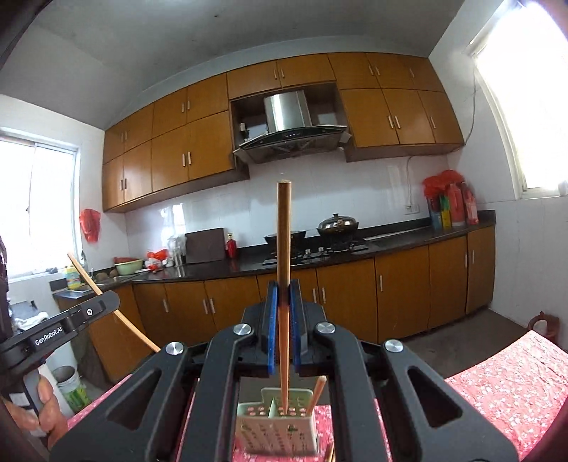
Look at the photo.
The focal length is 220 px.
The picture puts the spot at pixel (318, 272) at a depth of 4.4 feet.
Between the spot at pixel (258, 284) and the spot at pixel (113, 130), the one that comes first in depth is the spot at pixel (258, 284).
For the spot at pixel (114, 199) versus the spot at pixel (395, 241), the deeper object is the spot at pixel (114, 199).
